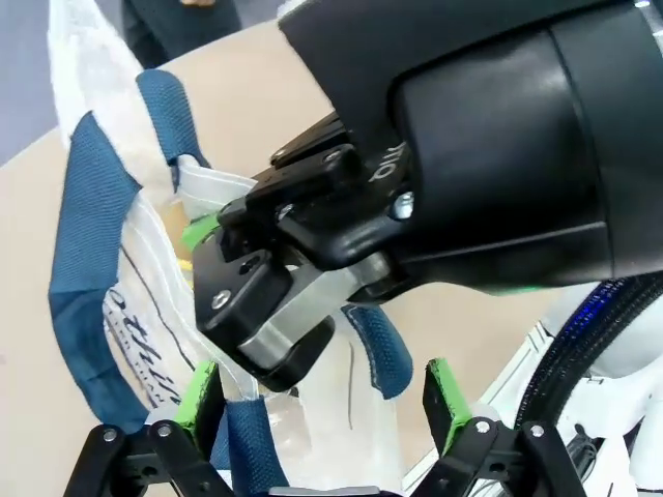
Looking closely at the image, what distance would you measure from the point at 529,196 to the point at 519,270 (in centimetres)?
1.6

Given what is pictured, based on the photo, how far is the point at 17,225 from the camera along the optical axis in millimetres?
310

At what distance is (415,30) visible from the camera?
54 mm

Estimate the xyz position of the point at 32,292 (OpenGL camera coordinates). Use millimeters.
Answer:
(-335, -27, -312)

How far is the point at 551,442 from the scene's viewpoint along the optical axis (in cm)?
8.8

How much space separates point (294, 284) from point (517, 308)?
0.545 metres

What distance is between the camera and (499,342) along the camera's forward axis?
20.49 inches

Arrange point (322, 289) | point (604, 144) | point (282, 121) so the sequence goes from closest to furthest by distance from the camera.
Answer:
point (604, 144), point (322, 289), point (282, 121)

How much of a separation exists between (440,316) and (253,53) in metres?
0.433

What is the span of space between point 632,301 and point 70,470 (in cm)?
49.4

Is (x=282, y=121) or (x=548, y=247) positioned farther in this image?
(x=282, y=121)

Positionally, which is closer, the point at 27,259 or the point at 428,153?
the point at 428,153

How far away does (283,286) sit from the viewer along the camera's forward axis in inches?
3.38

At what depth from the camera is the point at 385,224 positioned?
7.4 centimetres

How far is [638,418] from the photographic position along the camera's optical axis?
0.456m

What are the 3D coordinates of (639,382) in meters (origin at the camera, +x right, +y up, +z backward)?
(0.505, -0.192, -0.462)

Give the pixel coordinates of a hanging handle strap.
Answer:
(254, 446)

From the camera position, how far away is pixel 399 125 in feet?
0.219
